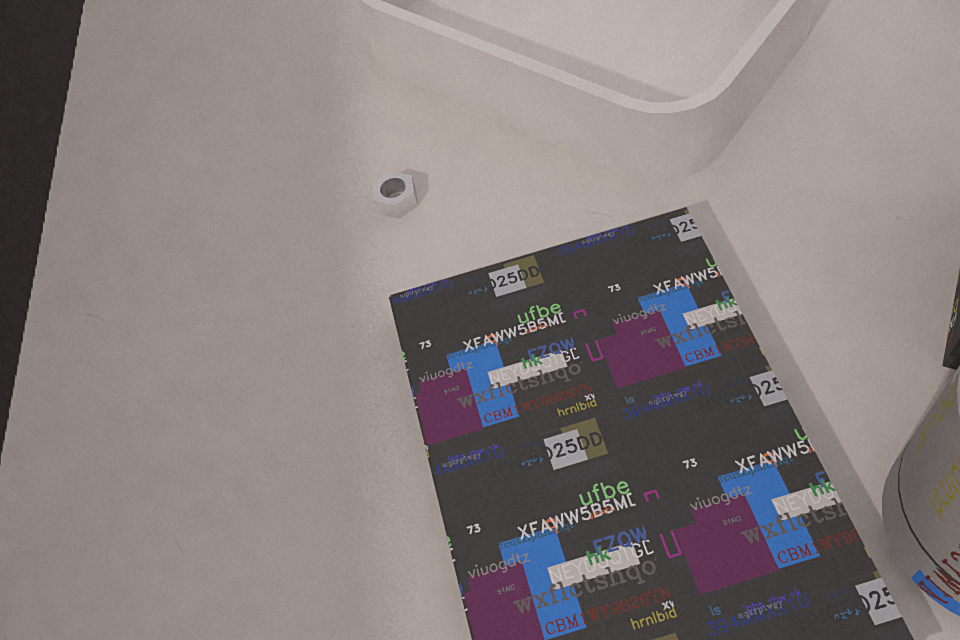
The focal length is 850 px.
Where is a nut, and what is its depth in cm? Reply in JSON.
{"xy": [393, 186], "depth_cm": 41.4}
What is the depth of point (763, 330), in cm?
34.8
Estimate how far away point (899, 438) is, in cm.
31.6
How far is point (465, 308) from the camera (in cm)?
35.0
